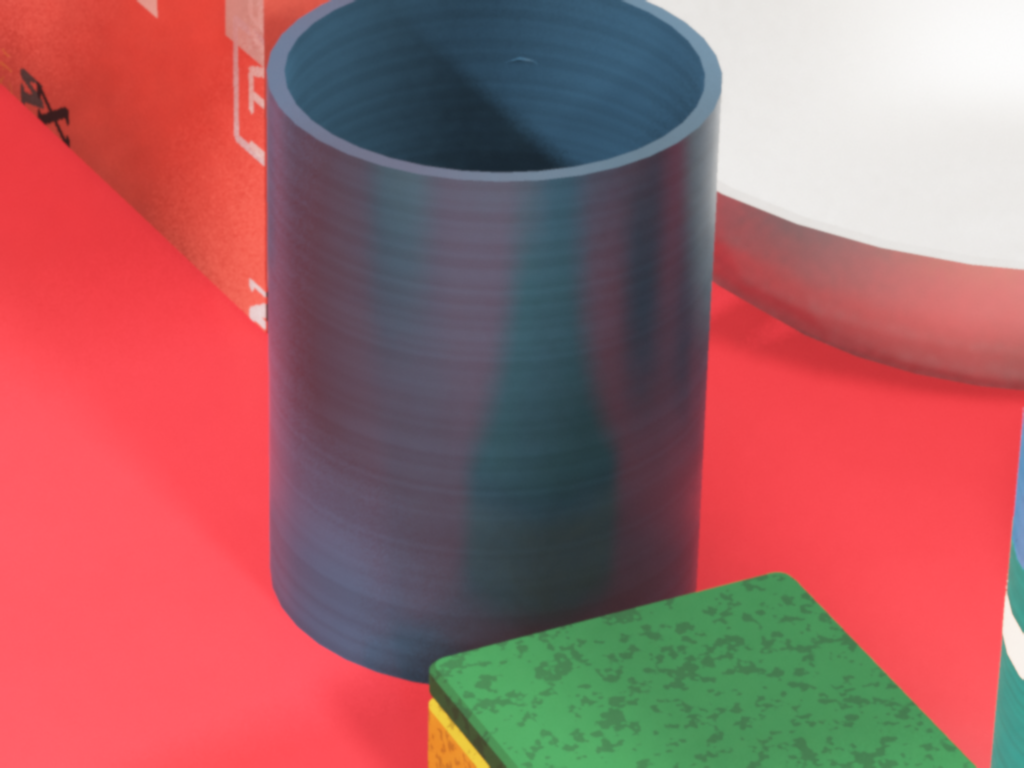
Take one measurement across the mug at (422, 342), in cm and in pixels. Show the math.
Actual size: about 7.6 cm
Opposite edges: (268, 342), (708, 342)
Size in pixels = 708 - 268 = 440 px
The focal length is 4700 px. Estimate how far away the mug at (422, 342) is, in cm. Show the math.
Distance = focal length * actual size / size in pixels = 4700 * 7.6 / 440 = 81.2 cm
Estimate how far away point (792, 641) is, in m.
0.778
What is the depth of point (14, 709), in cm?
80.3
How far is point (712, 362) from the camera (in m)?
0.907
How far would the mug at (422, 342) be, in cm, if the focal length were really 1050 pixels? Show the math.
Distance = focal length * actual size / size in pixels = 1050 * 7.6 / 440 = 18.1 cm
